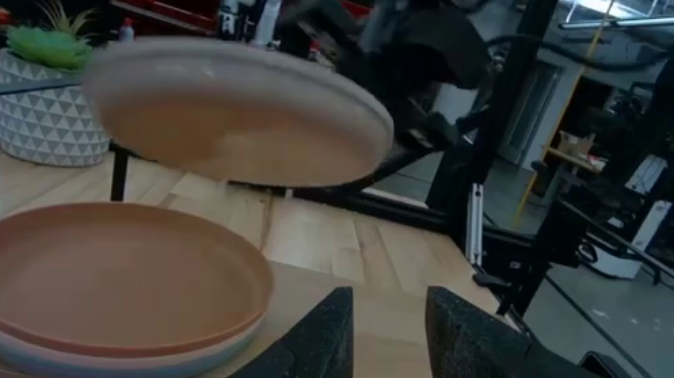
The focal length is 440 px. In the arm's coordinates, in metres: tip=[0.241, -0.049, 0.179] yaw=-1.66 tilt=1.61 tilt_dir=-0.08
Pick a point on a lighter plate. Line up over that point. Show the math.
Lighter plate: pixel (124, 366)
Where the gripper would land: below the picture
Error right in the picture: about -0.102 m
Error up in the picture: about 0.105 m
Picture right, in the arm's axes = (cos(yaw), sin(yaw)) = (cos(-1.66), sin(-1.66)) = (-0.089, -0.996)
Picture up, in the arm's axes = (-sin(yaw), cos(yaw)) = (0.996, -0.089)
Move = error right * picture right + error up * picture up = -0.102 * (-0.089, -0.996) + 0.105 * (0.996, -0.089) = (0.114, 0.092) m
Goal = tip + move = (0.241, -0.049) + (0.114, 0.092) = (0.355, 0.043) m
Length of the move = sqrt(0.114^2 + 0.092^2) = 0.146 m
Lined up before the move (within 0.02 m)? 0.146 >= 0.02, so no
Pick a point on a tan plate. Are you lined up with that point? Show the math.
Tan plate: pixel (110, 277)
Where the gripper would land: below the picture
Error right in the picture: about -0.163 m
Error up in the picture: about 0.210 m
Picture right, in the arm's axes = (cos(yaw), sin(yaw)) = (cos(-1.66), sin(-1.66)) = (-0.089, -0.996)
Picture up, in the arm's axes = (-sin(yaw), cos(yaw)) = (0.996, -0.089)
Move = error right * picture right + error up * picture up = -0.163 * (-0.089, -0.996) + 0.210 * (0.996, -0.089) = (0.224, 0.144) m
Goal = tip + move = (0.241, -0.049) + (0.224, 0.144) = (0.465, 0.095) m
Length of the move = sqrt(0.224^2 + 0.144^2) = 0.266 m
Lined up (within 0.02 m)? 0.266 >= 0.02, so no
